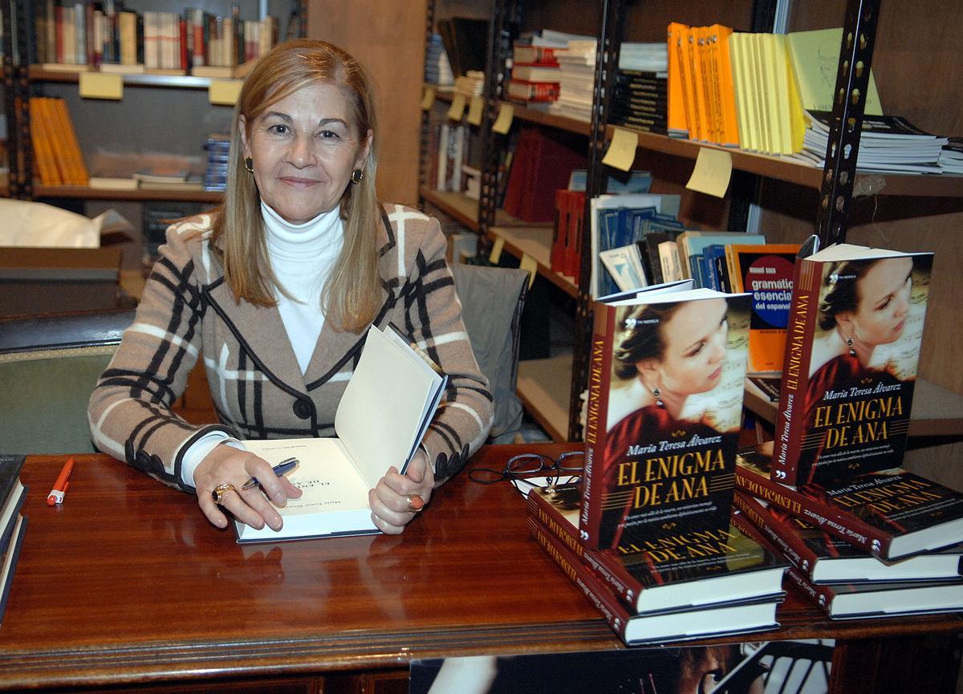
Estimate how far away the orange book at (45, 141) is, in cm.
350.2
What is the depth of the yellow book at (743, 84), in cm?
164.3
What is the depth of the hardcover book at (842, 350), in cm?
106.6
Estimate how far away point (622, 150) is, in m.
2.04
